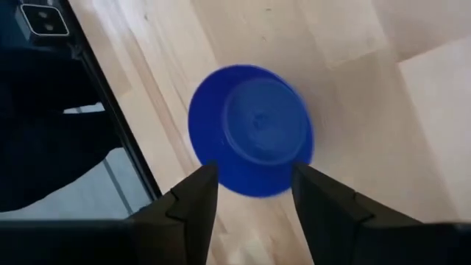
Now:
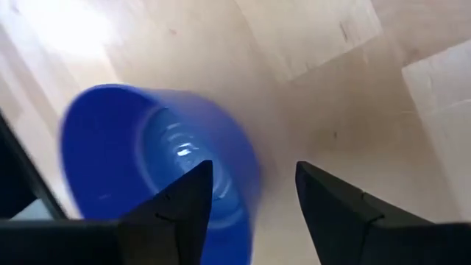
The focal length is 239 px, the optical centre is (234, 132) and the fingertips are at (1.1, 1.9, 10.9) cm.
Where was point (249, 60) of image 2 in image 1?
[310, 56]
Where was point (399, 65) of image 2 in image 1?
[396, 62]
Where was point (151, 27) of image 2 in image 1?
[249, 34]
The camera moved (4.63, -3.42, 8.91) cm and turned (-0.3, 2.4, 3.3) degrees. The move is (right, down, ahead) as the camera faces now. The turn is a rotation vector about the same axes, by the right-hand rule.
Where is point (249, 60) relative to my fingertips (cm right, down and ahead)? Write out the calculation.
Match in image 1: (310, 56)
Lens distortion: small
With the camera's turn undone = (310, 56) rotated by (0.3, -2.4, -3.3) degrees = (295, 52)
Shift in x = 295 - 249 = 46 px
Pixels from centre = 295 - 234 = 61 px
Depth = (focal length · move right - pixels from centre · move ahead) / shift = (239 · 4.63 - 61 · 8.91) / 46 = (1106.57 - 543.51) / 46 = 563.06 / 46 = 12.2 cm
Right of the camera = (x - centre x) · depth / focal length = (249 - 234) · 12.2 / 239 = 0.8 cm
Down from the camera = (y - centre y) · depth / focal length = (60 - 132) · 12.2 / 239 = -3.7 cm
Offset = (right, down, depth) - fingertips = (0.8, -3.7, 12.2) - (1.1, 1.9, 10.9) = (-0.3, -5.6, 1.3) cm
If I closed now, would that point be between the fingertips? no
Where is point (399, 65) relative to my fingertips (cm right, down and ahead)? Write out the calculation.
Match in image 1: (396, 62)
Lens distortion: small, but there's too little parallax to triangulate reliably
Depth ≈ 9.1 cm
Right of the camera ≈ 6.4 cm
Down from the camera ≈ -2.6 cm
Offset = (right, down, depth) - fingertips = (6.4, -2.6, 9.1) - (1.1, 1.9, 10.9) = (5.3, -4.5, -1.8) cm
If I closed now, would that point be between the fingertips? no
